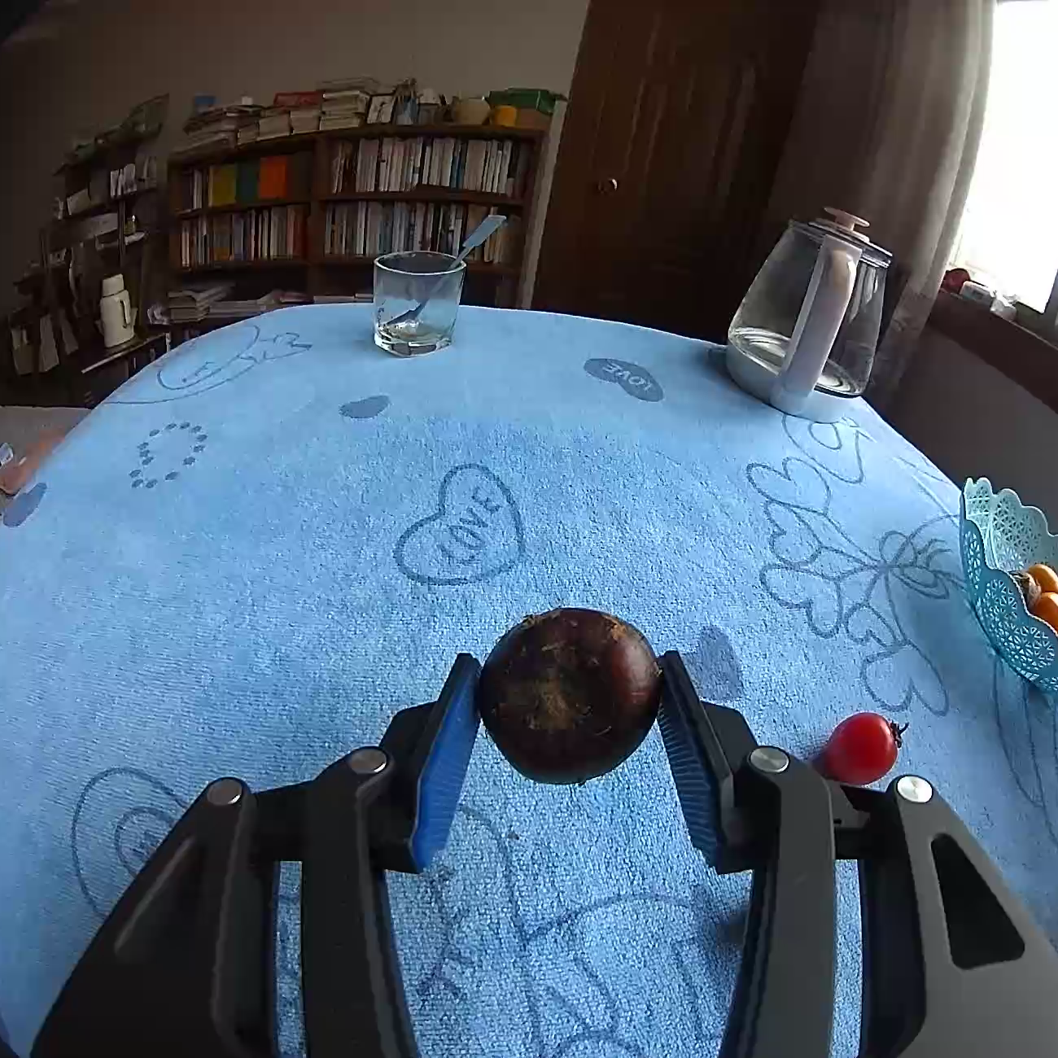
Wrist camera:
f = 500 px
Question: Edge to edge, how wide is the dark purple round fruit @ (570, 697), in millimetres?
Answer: approximately 42 millimetres

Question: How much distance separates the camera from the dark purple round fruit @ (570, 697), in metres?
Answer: approximately 0.104 metres

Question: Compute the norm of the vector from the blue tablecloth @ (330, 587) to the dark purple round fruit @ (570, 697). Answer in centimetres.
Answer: approximately 12.9 centimetres

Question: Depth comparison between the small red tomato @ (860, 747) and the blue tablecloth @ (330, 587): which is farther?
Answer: the blue tablecloth

